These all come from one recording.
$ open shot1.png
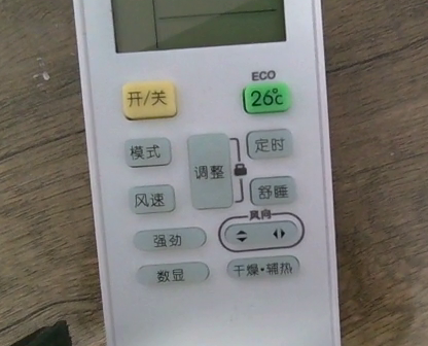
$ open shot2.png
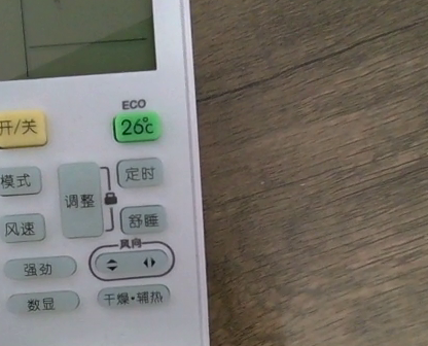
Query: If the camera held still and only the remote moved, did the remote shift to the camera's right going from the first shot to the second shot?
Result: No.
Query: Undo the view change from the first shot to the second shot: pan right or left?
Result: Left.
